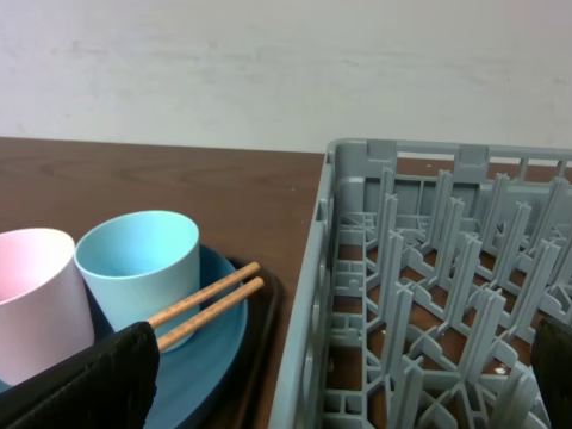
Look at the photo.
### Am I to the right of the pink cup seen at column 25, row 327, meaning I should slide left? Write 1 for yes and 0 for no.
1

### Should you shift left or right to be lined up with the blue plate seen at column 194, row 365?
left

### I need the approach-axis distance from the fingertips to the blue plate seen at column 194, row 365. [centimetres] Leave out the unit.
13.2

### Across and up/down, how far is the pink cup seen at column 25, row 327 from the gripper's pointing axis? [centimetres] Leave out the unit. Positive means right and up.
(-18.0, -8.1)

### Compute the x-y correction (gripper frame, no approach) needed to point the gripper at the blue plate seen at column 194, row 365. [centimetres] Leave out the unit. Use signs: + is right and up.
(-10.2, -14.2)

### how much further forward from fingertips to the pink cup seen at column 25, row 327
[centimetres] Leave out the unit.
10.1

